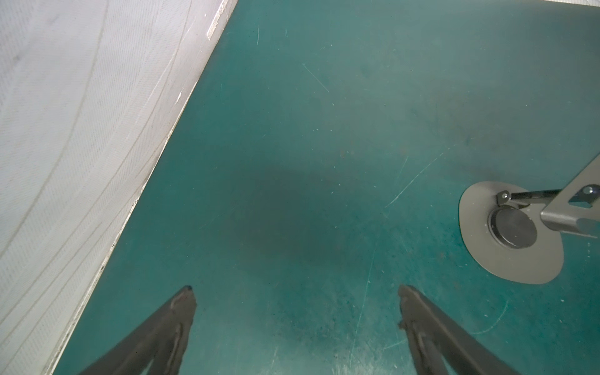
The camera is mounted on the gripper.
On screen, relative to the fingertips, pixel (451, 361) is lower.
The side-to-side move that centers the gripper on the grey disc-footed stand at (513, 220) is 193 mm to the right.
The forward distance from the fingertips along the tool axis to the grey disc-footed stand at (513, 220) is 88 mm.
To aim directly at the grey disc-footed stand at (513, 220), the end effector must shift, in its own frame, down.
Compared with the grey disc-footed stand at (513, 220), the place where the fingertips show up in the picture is lower.
